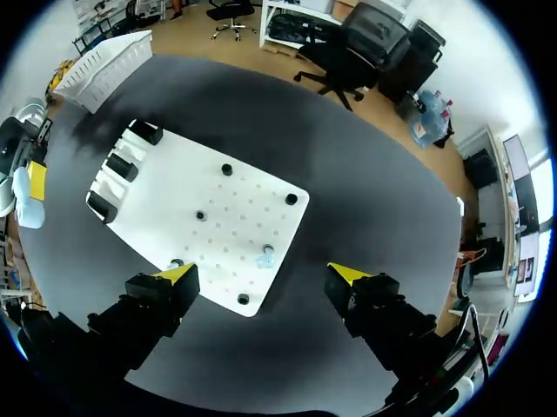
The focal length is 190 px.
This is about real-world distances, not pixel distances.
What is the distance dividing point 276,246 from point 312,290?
6.9 centimetres

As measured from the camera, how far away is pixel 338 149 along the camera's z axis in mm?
242

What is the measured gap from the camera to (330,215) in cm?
21.6

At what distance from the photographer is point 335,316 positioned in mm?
185

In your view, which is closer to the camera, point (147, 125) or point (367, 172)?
point (147, 125)

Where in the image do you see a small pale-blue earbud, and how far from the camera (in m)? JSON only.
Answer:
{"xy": [265, 256], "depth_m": 0.184}

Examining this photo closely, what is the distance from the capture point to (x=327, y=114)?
0.259 metres

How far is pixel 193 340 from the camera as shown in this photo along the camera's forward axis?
162 mm

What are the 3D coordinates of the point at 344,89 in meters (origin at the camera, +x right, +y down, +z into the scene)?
(0.613, -0.913, 1.197)

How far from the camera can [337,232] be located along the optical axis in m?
0.211

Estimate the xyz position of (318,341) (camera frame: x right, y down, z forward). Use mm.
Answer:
(63, 174, 174)

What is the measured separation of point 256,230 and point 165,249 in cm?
10.7

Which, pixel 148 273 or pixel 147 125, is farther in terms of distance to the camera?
pixel 147 125

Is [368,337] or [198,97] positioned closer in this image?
[368,337]

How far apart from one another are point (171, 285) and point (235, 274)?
123 mm

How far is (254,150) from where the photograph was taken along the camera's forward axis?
8.99 inches

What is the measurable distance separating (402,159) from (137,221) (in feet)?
1.364

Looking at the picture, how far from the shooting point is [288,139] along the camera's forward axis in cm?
23.8
